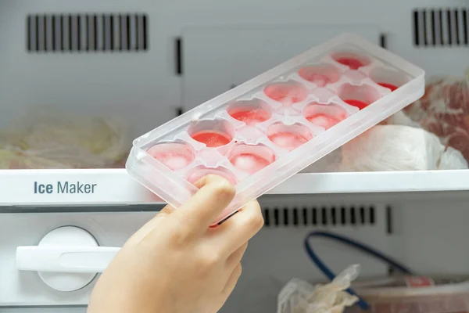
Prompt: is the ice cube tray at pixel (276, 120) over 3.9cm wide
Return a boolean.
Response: true

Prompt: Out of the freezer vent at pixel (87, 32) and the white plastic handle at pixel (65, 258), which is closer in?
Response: The closer one is the white plastic handle.

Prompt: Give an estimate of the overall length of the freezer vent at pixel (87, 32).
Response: 14.2cm.

